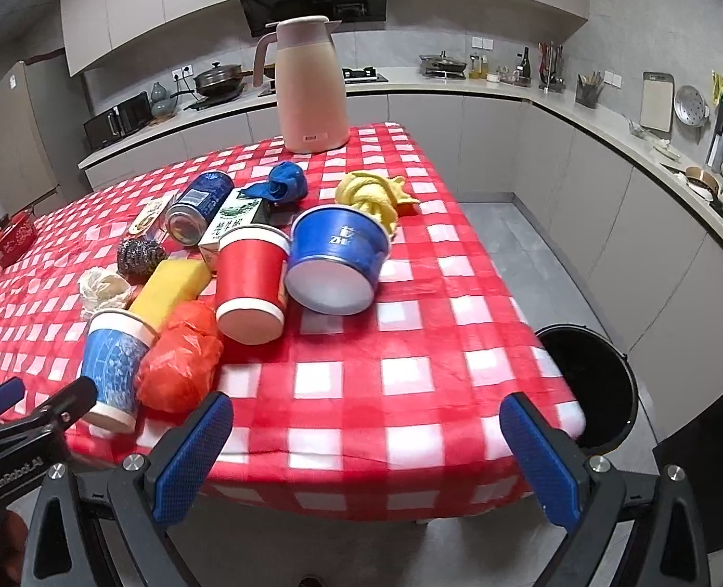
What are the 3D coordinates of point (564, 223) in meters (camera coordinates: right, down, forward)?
(1.100, -0.389, 1.461)

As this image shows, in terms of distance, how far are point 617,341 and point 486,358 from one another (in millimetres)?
1416

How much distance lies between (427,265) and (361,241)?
0.10 metres

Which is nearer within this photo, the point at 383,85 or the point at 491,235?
the point at 383,85

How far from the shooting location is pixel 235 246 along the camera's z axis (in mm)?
245

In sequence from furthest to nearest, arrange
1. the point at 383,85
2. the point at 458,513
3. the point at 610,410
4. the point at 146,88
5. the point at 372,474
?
the point at 146,88 → the point at 383,85 → the point at 610,410 → the point at 458,513 → the point at 372,474

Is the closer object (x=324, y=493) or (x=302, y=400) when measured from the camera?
(x=324, y=493)

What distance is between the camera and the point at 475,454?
175mm

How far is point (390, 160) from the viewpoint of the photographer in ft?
1.63

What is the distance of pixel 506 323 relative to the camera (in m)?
0.25

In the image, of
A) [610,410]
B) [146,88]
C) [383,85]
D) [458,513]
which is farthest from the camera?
[146,88]

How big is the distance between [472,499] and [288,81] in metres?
0.61

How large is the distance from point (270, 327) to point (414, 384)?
114mm

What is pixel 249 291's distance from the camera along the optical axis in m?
0.22

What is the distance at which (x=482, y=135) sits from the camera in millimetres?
1681

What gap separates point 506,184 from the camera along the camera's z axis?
1935 mm

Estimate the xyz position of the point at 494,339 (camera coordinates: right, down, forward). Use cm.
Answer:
(10.6, 3.6, 23.7)

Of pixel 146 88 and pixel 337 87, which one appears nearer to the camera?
pixel 337 87

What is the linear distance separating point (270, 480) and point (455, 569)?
0.93 meters

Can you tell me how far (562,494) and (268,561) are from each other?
1.08 meters

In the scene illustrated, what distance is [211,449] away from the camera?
90 mm

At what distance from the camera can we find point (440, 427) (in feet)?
0.62

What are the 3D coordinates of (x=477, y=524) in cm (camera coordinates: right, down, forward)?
(36.4, 72.2, 76.2)
